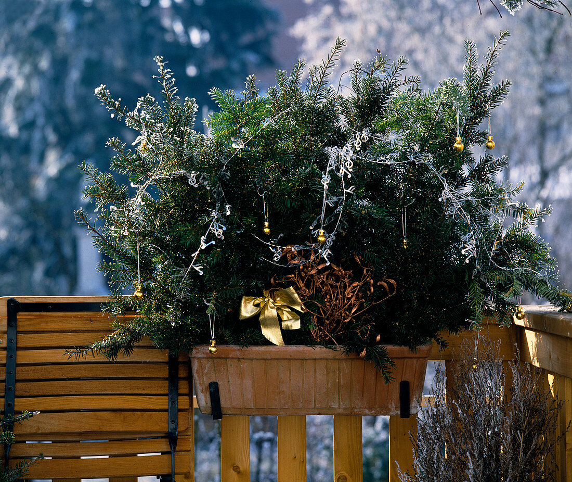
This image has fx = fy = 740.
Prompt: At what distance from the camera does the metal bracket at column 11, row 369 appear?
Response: 1.97 meters

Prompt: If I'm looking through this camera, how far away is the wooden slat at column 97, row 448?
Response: 1.97 meters

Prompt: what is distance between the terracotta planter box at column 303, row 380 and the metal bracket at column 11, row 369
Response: 0.80 meters

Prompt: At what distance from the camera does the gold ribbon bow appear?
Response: 1.73 meters

